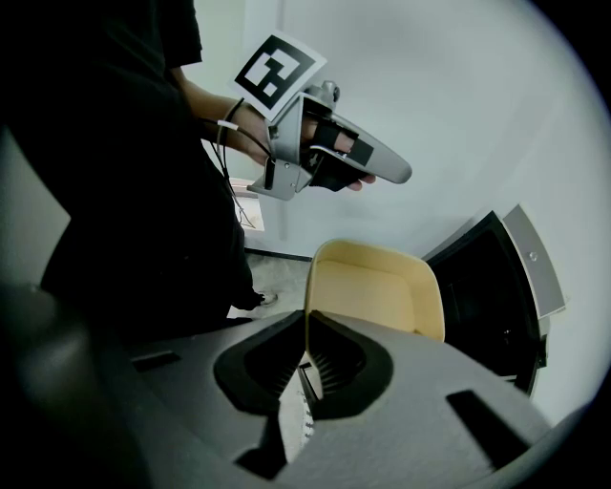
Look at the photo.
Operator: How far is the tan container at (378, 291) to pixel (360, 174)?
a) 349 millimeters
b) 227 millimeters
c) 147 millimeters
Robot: c
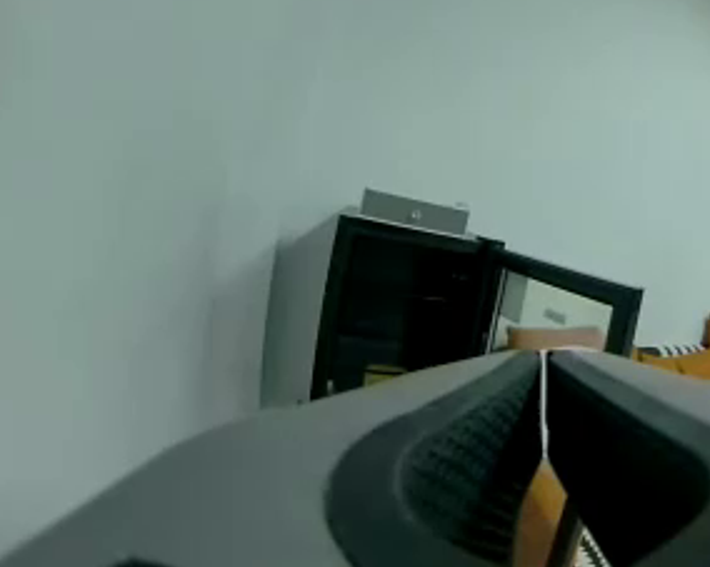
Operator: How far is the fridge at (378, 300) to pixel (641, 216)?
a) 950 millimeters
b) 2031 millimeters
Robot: a
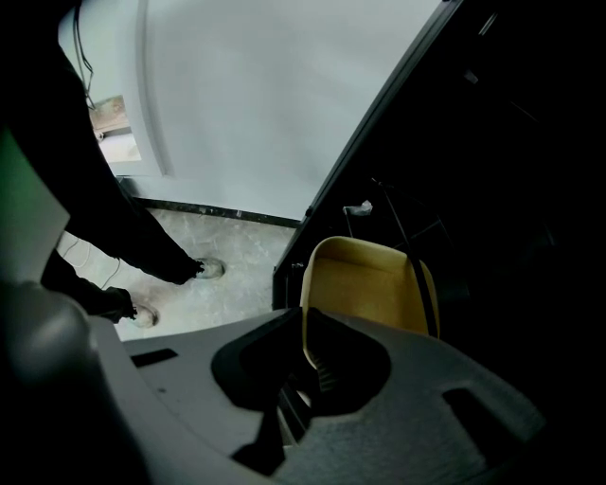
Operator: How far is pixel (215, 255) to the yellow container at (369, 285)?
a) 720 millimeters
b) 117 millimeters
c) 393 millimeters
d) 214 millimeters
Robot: a
